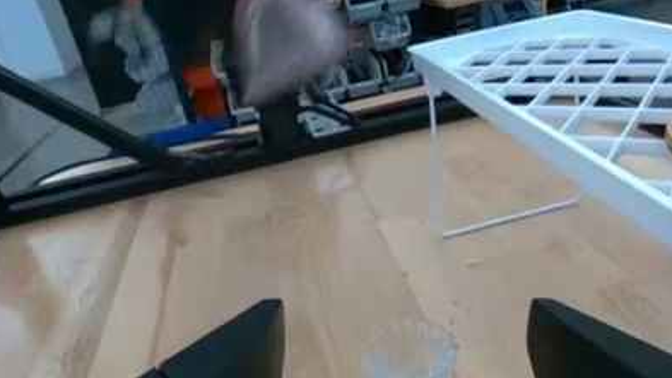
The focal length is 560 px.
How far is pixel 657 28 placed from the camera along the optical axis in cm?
33.0

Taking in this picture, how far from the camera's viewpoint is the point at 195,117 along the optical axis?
2734mm

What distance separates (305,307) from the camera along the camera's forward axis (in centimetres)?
40.7

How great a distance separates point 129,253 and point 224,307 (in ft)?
0.545

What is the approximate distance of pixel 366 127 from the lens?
2.270 feet

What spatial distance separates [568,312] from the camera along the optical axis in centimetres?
9.4

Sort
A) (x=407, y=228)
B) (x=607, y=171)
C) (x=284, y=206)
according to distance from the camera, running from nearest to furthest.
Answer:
(x=607, y=171)
(x=407, y=228)
(x=284, y=206)

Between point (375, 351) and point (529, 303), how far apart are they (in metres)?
0.179

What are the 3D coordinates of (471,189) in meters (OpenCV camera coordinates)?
(0.130, 0.001, 0.528)

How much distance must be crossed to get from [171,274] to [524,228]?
0.999ft

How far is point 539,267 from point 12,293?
0.467 meters

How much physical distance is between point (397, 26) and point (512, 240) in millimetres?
1938

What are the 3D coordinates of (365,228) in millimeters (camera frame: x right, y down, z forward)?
(27, 36, 499)

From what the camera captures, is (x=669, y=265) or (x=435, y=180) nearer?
(x=669, y=265)

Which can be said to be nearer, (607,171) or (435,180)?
(607,171)

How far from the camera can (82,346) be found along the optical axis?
0.416 meters

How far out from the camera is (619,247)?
398 mm

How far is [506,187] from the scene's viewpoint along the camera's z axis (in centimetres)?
51.8

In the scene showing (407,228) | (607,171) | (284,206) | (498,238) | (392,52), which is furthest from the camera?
(392,52)

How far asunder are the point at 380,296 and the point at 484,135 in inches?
12.38

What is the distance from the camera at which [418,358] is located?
217 millimetres

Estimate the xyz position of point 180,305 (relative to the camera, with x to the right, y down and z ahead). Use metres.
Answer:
(-0.125, 0.094, 0.442)

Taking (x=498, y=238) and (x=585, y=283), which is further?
(x=498, y=238)
